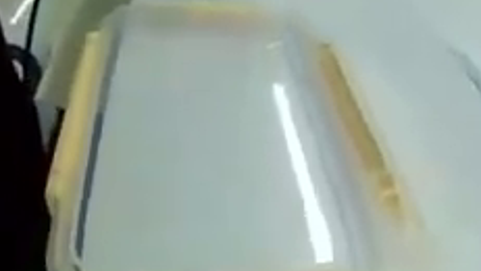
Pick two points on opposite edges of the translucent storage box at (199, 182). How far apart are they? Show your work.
Real size: about 15.5 cm
Edge pixels: (59, 147), (387, 229)
Size in the image = sqrt((387 - 59)^2 + (229 - 147)^2) = 338 px
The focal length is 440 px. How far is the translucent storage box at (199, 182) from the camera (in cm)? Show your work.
Depth = focal length * real size / size in the image = 440 * 15.5 / 338 = 20.2 cm
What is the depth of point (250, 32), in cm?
30.4
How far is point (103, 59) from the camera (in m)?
0.249
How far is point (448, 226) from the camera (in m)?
0.199
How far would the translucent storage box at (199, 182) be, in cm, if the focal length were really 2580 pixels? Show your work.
Depth = focal length * real size / size in the image = 2580 * 15.5 / 338 = 118.3 cm
